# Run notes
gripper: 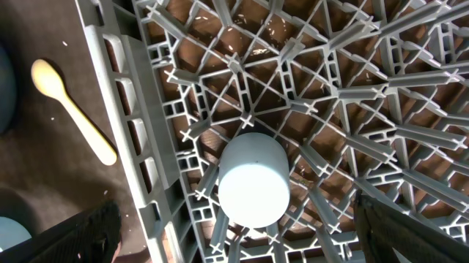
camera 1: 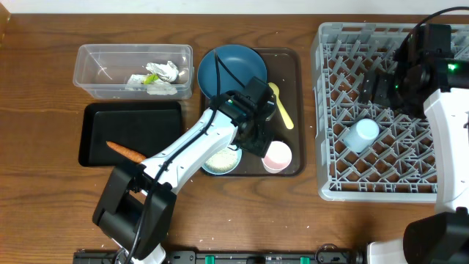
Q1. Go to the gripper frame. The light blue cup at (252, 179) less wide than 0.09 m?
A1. yes

